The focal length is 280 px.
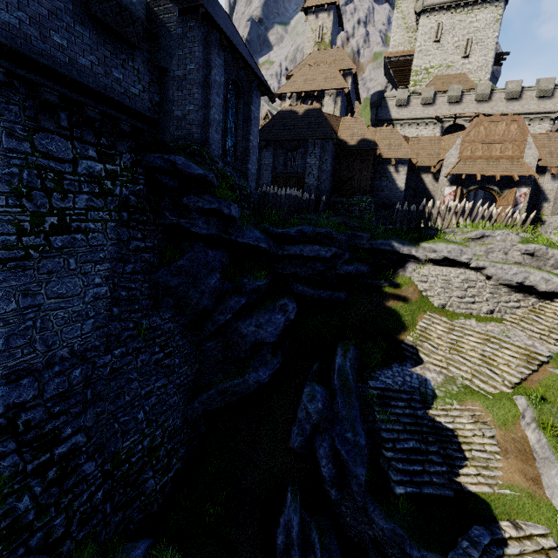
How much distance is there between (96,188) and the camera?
798cm

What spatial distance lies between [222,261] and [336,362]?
6786 millimetres

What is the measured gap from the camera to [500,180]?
74.9 ft

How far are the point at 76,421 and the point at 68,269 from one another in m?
4.23

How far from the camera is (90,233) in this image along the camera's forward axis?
7992 millimetres

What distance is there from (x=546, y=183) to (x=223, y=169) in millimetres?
27861

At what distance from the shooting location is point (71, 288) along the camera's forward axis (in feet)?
25.2

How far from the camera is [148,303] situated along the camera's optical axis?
10148mm

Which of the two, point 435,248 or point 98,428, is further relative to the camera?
point 435,248

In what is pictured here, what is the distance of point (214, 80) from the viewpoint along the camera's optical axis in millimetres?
11789

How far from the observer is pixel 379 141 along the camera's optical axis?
84.6 feet

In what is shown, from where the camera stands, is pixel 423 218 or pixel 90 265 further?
pixel 423 218

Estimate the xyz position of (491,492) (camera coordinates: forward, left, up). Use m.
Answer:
(9.66, -7.35, -7.38)

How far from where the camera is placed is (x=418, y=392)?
12414mm

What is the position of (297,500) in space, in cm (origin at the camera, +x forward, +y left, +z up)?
(1049, -70, -834)

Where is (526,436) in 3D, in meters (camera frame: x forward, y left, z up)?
(10.62, -9.41, -5.99)

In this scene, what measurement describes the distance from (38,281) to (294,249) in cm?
1006

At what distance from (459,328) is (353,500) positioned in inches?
413

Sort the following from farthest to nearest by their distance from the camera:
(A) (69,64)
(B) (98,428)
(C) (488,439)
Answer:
(C) (488,439), (B) (98,428), (A) (69,64)

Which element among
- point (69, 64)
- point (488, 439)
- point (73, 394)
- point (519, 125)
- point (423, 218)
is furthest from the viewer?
point (519, 125)

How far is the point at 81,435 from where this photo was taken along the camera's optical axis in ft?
25.9

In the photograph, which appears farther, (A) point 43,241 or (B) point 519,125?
(B) point 519,125

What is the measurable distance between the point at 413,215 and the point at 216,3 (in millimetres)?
16659
